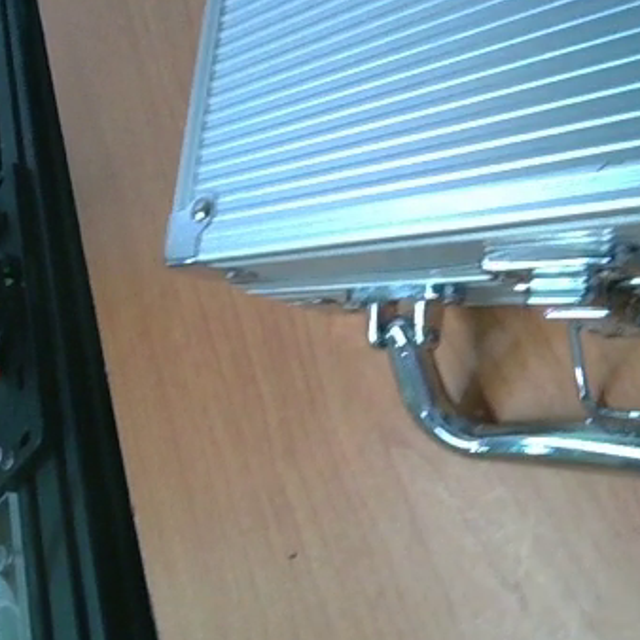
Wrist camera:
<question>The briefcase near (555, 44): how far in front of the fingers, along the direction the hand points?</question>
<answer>69mm</answer>
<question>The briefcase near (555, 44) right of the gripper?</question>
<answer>yes</answer>
